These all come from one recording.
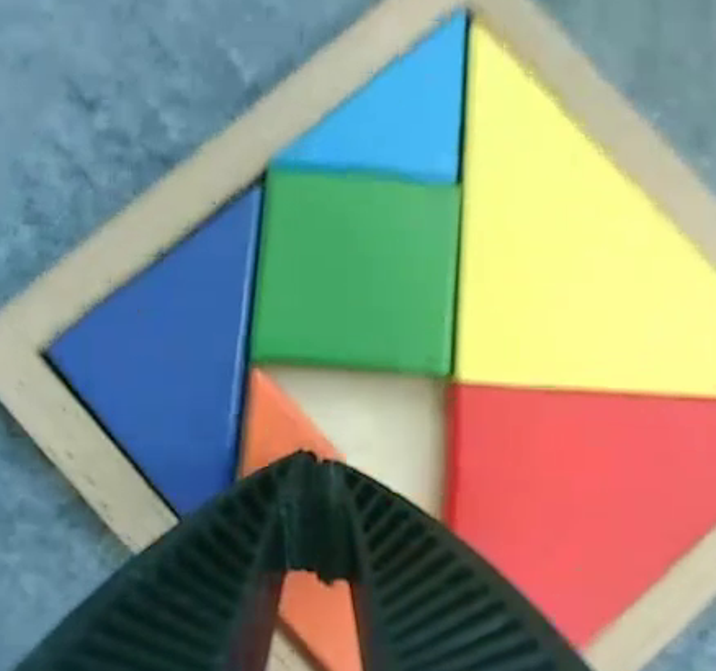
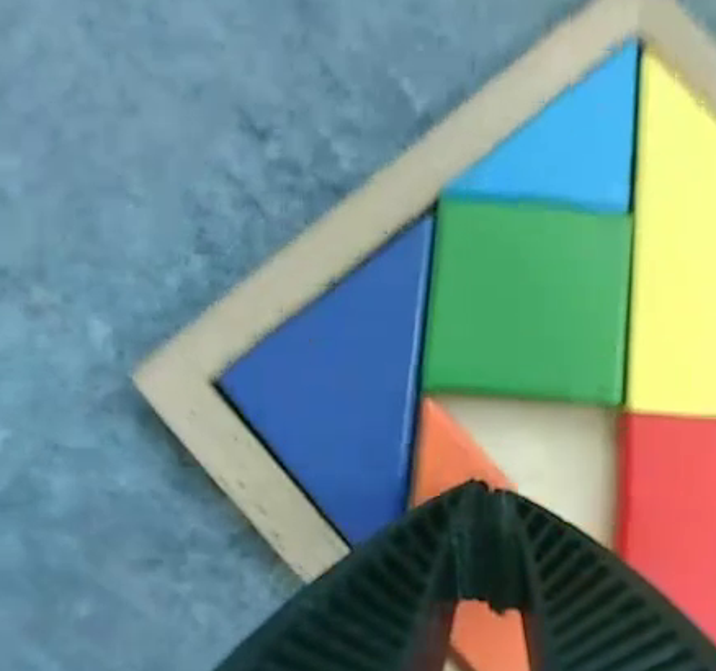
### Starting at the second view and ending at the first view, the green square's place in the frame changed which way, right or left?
Left

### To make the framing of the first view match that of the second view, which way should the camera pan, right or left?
Left

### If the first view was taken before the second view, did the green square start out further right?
No

